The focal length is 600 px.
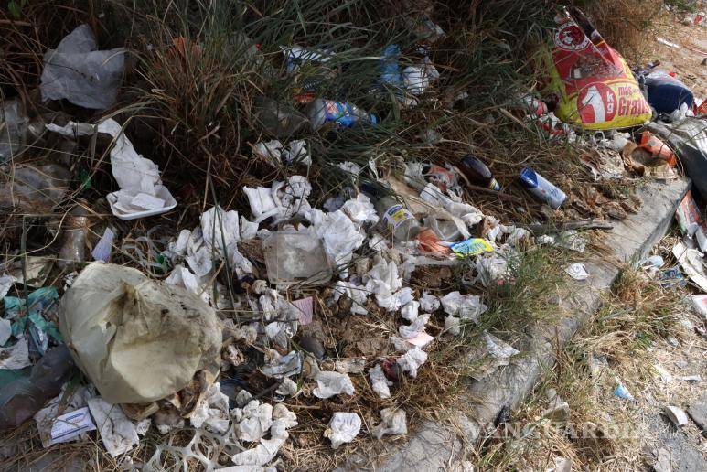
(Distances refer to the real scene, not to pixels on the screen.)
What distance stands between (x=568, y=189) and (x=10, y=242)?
2.44 meters

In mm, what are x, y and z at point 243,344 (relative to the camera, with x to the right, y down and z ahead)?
(-351, 347, 1932)

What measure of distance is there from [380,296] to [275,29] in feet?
3.76

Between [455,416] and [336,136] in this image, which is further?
[336,136]

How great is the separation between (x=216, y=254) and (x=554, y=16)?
2.44 metres

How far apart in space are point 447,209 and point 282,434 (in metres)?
1.28

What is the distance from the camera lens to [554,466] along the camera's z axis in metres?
2.03

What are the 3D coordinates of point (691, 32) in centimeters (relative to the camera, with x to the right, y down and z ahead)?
(295, -177, 526)

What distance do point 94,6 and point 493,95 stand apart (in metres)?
1.84

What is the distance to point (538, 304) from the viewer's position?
2.28 meters

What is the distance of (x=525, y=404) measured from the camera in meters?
2.10

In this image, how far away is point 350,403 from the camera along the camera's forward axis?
1.88m

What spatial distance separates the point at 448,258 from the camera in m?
2.37

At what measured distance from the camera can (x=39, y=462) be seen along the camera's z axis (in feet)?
5.20

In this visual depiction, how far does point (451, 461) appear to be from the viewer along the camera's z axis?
182cm

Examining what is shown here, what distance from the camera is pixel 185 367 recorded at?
1654mm

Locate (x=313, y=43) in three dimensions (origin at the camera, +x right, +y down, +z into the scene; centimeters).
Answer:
(-18, -85, 267)

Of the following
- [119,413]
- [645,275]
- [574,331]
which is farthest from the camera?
[645,275]

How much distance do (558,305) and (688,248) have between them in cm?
130

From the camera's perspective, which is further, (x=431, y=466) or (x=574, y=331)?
(x=574, y=331)

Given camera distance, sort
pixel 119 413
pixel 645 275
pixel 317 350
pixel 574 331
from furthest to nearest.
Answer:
1. pixel 645 275
2. pixel 574 331
3. pixel 317 350
4. pixel 119 413

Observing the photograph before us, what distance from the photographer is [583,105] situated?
328 cm
